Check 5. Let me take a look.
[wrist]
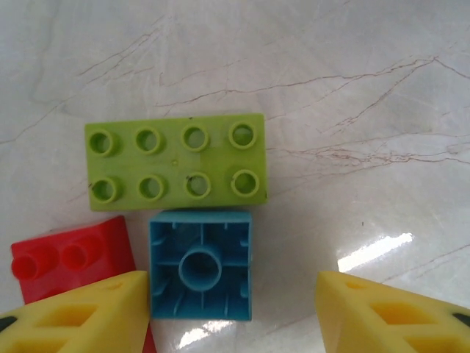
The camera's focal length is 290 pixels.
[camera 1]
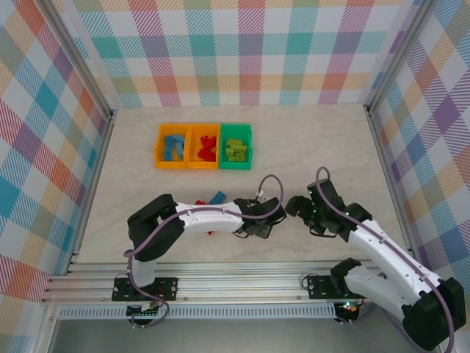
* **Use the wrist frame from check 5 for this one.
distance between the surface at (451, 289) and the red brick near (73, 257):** 13.8 cm
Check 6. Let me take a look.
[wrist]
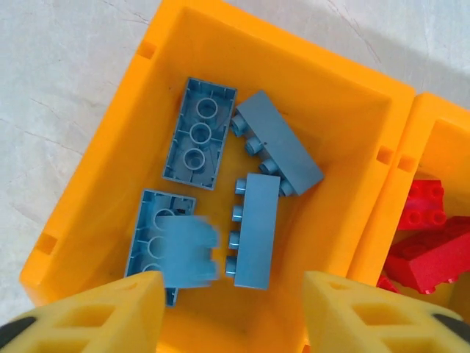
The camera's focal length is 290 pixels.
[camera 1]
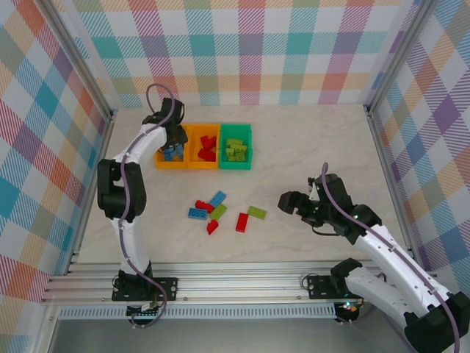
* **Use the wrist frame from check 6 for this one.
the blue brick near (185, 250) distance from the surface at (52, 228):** 6.3 cm
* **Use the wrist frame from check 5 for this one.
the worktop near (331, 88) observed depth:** 10.7 cm
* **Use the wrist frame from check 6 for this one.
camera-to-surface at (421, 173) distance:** 18.1 cm
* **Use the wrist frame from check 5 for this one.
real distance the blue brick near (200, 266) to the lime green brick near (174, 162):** 3.6 cm
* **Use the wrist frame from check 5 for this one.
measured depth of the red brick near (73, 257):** 9.3 cm
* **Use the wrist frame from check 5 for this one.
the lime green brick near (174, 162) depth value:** 10.0 cm
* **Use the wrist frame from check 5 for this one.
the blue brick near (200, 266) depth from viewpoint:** 9.5 cm
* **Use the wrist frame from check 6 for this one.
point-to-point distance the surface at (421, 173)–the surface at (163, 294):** 17.3 cm
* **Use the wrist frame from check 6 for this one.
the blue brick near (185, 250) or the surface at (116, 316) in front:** The surface at (116, 316)
